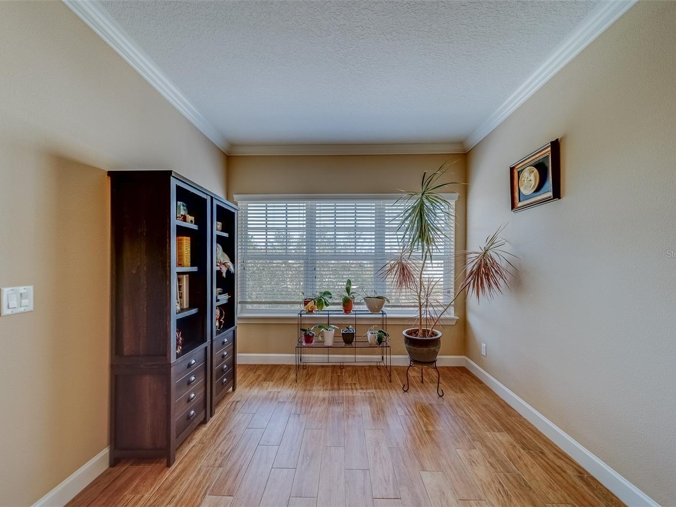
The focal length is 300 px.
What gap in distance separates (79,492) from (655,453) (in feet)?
9.40

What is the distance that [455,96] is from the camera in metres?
2.59

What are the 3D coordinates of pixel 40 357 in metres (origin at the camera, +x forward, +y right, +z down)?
(1.37, -1.39, 0.49)

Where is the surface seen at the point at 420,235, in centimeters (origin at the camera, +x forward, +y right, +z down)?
(294, 78, -17)

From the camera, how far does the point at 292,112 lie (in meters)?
2.80

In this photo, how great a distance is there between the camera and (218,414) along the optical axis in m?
2.43

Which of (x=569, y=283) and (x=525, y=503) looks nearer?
(x=525, y=503)

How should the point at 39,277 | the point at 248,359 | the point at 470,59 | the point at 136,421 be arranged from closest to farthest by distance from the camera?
the point at 39,277 → the point at 136,421 → the point at 470,59 → the point at 248,359

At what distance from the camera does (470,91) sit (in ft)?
8.27

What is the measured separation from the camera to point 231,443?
2040mm

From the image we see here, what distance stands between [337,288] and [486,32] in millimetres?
2696

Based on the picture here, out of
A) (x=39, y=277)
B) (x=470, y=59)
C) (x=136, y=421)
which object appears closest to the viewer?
(x=39, y=277)

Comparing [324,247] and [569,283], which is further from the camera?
[324,247]

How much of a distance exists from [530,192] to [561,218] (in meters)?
0.36

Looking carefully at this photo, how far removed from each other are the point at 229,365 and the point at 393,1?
9.62ft

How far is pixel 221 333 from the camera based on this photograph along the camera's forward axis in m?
2.59

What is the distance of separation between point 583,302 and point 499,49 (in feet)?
5.55

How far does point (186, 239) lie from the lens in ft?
6.87

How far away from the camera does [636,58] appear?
1.57 metres

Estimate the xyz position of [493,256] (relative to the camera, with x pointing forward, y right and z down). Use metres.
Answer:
(2.90, 1.44, 0.03)

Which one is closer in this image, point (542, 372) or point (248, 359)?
point (542, 372)

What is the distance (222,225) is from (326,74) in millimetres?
1594

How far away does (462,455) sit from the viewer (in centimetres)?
195
